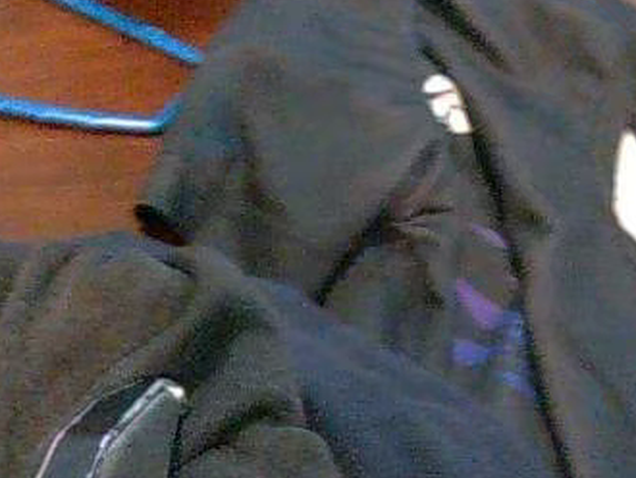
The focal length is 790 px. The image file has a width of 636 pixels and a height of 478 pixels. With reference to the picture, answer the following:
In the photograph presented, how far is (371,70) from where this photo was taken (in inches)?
12.48

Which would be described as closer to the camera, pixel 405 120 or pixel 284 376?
pixel 284 376

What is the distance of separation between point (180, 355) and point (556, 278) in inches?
6.50

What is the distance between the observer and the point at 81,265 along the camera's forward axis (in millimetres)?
137

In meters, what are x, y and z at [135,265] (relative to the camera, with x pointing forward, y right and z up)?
(0.136, -0.031, -0.005)

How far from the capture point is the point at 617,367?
9.59 inches

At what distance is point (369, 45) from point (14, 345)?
23.3cm

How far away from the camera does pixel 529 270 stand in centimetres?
26.2

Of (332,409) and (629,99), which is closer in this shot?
(332,409)

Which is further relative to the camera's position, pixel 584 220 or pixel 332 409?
pixel 584 220

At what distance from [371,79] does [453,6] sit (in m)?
0.068

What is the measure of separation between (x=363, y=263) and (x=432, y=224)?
29 millimetres

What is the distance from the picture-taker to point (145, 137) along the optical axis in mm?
320

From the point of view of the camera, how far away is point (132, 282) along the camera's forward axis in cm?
13.4

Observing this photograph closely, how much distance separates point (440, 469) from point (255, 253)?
0.506ft

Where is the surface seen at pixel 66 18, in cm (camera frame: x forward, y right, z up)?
(35.4, -10.9, 9.5)

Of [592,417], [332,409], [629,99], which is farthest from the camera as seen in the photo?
[629,99]

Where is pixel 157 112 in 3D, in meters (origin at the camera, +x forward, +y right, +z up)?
(0.329, -0.066, 0.051)

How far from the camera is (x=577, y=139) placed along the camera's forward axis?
1.019 feet

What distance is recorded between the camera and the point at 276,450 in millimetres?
114

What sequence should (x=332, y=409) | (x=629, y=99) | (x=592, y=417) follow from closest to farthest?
(x=332, y=409), (x=592, y=417), (x=629, y=99)

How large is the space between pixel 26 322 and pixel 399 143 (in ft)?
0.590

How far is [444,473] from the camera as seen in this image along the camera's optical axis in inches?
5.06
